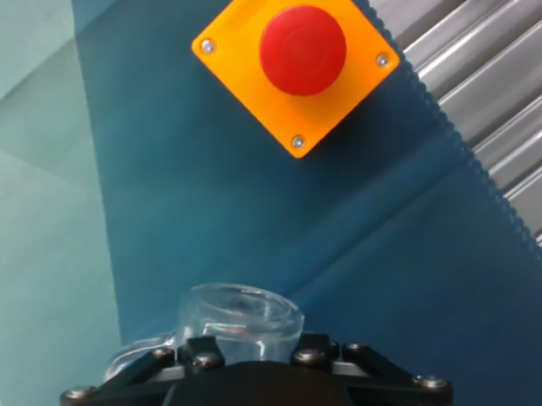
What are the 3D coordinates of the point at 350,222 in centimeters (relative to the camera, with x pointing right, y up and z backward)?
(5.1, -1.3, -34.6)

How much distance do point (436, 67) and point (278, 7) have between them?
126 millimetres

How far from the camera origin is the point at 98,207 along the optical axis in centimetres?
33.1

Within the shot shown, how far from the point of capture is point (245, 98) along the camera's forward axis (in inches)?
10.33

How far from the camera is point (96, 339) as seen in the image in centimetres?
34.9

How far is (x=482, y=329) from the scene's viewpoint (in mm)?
368

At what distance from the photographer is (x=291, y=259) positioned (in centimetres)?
34.8

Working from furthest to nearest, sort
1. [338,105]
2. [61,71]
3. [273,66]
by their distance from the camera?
[61,71] → [338,105] → [273,66]

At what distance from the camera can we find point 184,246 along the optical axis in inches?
13.42

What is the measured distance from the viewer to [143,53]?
0.314m

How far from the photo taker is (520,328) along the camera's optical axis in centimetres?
36.9

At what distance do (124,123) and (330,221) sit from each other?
0.142 meters

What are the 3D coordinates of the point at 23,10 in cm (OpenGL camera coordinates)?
(-14.2, 11.0, -30.3)

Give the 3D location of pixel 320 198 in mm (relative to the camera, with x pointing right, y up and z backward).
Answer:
(32, 3, -341)

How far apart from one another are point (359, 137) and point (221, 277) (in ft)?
0.415

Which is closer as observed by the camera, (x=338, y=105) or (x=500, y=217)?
(x=338, y=105)

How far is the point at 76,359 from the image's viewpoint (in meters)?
0.351

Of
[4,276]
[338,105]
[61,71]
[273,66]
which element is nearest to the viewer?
[273,66]

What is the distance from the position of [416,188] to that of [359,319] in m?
0.095

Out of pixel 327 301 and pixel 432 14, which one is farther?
pixel 327 301

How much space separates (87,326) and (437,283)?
0.231 metres

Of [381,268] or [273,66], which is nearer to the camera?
[273,66]

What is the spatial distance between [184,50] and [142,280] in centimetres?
14.7
